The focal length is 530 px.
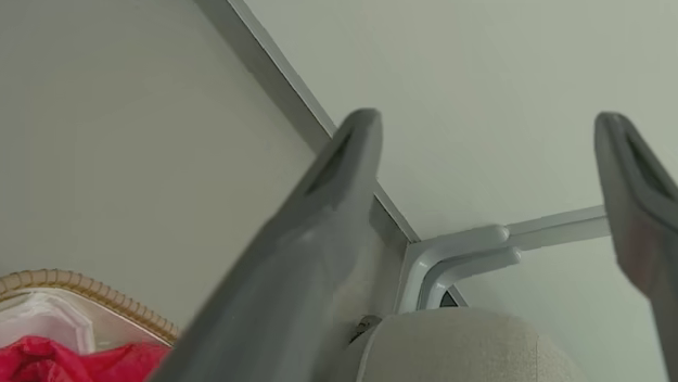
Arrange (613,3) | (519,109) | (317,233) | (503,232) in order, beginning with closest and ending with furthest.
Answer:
(317,233) → (613,3) → (519,109) → (503,232)

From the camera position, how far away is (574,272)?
924 millimetres

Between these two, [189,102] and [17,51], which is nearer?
[17,51]

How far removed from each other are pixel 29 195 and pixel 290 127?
0.409m

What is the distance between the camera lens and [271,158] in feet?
2.784

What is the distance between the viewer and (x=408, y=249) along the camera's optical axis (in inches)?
39.81

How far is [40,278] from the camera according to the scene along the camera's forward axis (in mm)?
392

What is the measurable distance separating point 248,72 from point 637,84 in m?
0.580

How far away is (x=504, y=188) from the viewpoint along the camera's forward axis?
83.7 cm

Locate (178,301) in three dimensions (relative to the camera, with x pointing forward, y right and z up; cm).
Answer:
(67.0, -17.6, -12.3)

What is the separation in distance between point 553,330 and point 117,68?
90.9 cm

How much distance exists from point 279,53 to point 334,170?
705 mm

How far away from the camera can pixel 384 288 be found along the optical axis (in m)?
0.993

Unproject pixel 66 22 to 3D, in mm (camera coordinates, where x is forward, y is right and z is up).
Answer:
(633, -292, 186)

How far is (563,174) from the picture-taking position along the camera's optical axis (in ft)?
2.575

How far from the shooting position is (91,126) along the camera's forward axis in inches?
24.82

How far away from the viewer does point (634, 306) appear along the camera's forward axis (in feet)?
3.102

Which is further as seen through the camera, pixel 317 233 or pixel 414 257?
pixel 414 257

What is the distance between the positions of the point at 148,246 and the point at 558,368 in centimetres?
51.0

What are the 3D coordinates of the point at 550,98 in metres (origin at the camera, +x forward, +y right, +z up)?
(0.698, 0.298, 0.132)

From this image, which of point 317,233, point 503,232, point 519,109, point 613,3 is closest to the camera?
point 317,233

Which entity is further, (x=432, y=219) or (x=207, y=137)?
(x=432, y=219)

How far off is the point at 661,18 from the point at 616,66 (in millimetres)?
86
